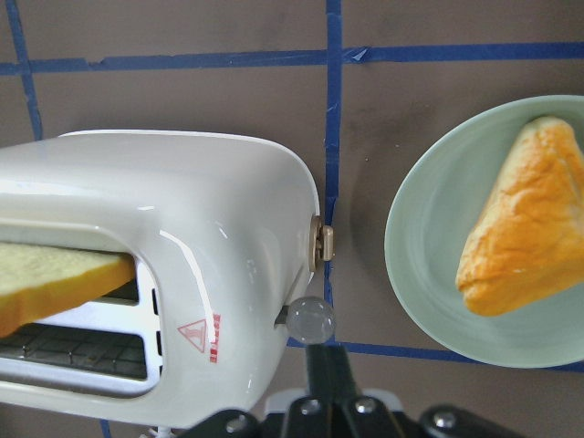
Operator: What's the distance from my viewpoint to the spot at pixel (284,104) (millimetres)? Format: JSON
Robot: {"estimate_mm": 308}
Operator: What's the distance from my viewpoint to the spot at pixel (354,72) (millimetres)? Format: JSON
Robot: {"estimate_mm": 292}
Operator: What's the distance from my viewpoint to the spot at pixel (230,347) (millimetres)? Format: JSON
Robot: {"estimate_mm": 185}
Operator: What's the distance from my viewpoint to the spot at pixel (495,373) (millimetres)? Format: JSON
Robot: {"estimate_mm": 353}
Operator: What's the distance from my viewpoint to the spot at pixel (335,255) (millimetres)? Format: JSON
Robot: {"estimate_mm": 342}
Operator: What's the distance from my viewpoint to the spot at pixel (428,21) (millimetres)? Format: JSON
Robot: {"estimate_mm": 273}
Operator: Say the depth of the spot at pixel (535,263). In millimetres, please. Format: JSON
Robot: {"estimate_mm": 267}
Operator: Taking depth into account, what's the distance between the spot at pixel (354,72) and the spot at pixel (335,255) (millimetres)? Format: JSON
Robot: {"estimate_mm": 141}
